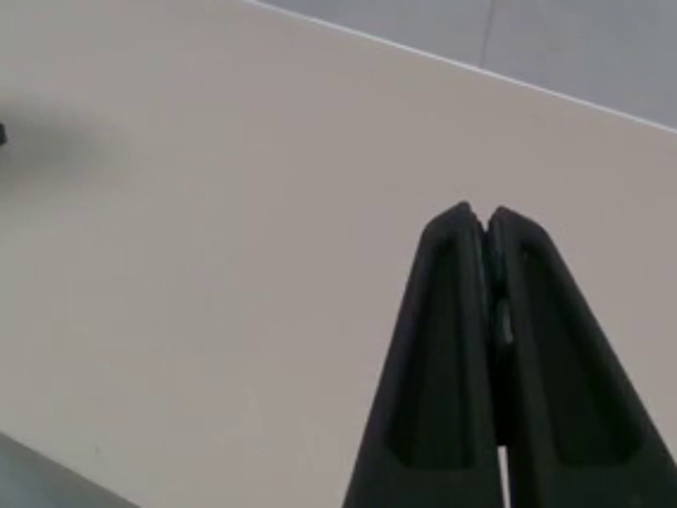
**how far away is pixel <292, 199> from pixel <196, 48>
Give it in m. A rough figure will do. Return JSON.**
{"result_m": 0.27}

**how far away is pixel <413, 53> from pixel <349, 15>
Give it in m. A rough figure will do. Return JSON.**
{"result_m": 0.12}

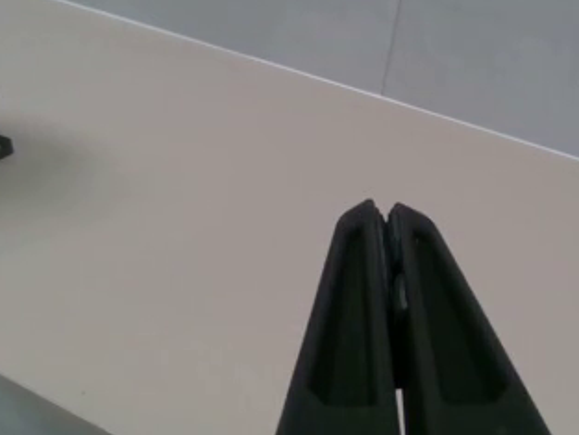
**how far away is pixel <546, 274> from pixel <248, 208>
Give it in m. A rough figure will do. Return JSON.**
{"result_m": 0.26}

**how far away is pixel <197, 160> from pixel <191, 206>
Give it in m. A rough figure will do. Return JSON.**
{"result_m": 0.08}

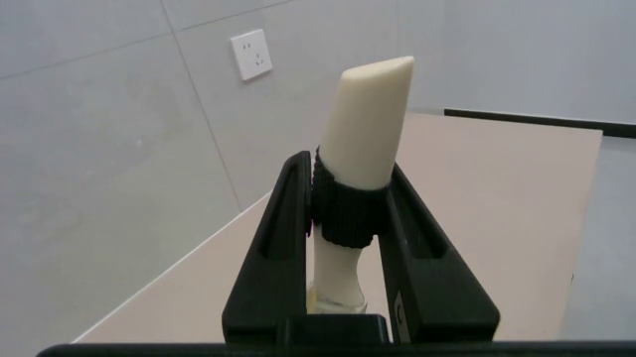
**how far away is pixel <230, 252> from pixel <618, 297>
Give it in m. A rough figure will do. Return JSON.**
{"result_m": 1.26}

**how far away is pixel <444, 121> from pixel <190, 304>
Give it in m. A rough figure will do. Return JSON.**
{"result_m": 0.81}

